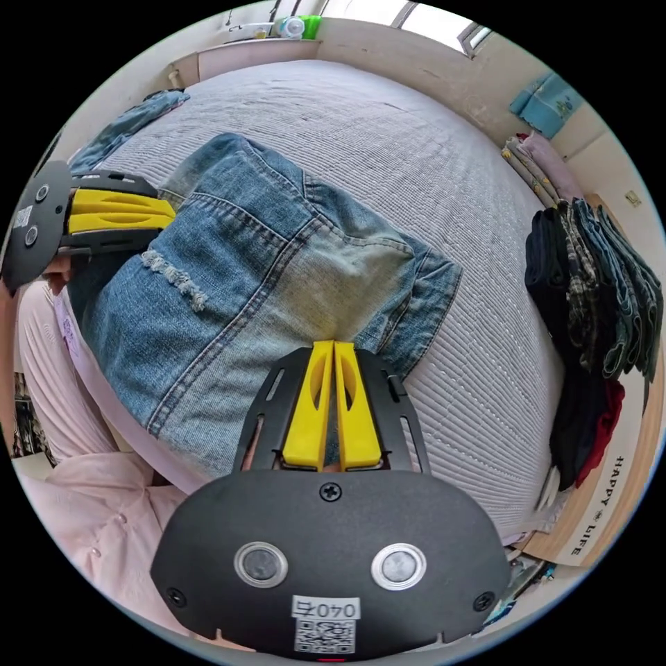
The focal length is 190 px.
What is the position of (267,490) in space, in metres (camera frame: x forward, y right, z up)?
(0.043, -0.019, -0.041)

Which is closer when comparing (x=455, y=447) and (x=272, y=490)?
(x=272, y=490)

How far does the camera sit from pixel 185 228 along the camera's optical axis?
0.397 feet

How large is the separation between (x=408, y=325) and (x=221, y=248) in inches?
6.61

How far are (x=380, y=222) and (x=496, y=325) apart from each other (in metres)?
0.239

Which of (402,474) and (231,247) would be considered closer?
(402,474)

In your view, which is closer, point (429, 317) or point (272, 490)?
point (272, 490)

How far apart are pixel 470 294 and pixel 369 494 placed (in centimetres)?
28.5

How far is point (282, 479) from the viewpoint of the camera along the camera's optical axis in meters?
0.046

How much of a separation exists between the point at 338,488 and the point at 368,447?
0.020 m

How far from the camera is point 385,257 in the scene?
147 millimetres

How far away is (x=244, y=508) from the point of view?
38 mm

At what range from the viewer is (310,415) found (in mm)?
73

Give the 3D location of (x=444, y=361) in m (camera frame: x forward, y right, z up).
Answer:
(0.202, 0.126, -0.022)

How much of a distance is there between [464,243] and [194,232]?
36.0 cm

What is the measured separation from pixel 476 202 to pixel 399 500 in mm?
530

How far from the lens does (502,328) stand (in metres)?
0.240

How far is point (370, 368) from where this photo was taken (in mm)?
95

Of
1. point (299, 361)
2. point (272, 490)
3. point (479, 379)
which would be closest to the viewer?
point (272, 490)

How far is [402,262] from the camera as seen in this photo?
15.2 centimetres

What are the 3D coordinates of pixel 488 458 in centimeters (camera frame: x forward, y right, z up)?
(20.0, 22.6, -17.0)

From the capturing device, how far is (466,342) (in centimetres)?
21.5

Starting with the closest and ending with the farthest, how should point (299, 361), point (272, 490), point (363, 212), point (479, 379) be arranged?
point (272, 490)
point (299, 361)
point (363, 212)
point (479, 379)
